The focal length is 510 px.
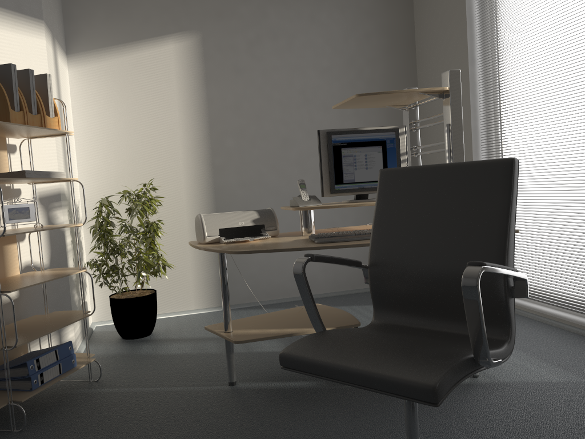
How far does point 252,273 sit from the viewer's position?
4.38 metres

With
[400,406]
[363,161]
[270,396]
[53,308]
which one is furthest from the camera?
[53,308]

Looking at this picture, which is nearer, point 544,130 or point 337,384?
point 337,384

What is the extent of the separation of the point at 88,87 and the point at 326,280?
2.55 metres

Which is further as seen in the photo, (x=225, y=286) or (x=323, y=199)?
(x=323, y=199)

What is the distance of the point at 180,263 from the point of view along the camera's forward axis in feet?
13.9

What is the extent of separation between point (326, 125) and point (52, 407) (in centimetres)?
304

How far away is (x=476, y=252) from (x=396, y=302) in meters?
0.34

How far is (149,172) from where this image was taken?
162 inches

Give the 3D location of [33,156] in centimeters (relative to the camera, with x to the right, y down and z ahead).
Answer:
(-154, -38, 301)

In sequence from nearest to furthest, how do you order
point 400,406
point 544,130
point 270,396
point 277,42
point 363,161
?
point 400,406 → point 270,396 → point 363,161 → point 544,130 → point 277,42

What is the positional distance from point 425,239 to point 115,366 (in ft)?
7.19

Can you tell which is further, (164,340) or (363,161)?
(164,340)

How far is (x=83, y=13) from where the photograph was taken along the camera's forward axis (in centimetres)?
395

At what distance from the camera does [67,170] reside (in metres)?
3.53

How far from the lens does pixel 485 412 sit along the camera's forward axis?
83.9 inches

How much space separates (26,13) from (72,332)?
1979 mm

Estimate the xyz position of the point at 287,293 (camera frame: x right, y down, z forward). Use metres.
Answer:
(-0.05, 0.65, 4.47)

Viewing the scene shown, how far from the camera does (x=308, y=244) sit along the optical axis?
7.71 feet

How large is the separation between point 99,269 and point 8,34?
1551 mm

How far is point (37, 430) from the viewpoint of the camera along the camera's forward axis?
7.42 feet

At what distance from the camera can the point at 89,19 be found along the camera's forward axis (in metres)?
3.96

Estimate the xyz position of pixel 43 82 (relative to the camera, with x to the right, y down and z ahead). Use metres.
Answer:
(-1.30, -0.71, 2.63)
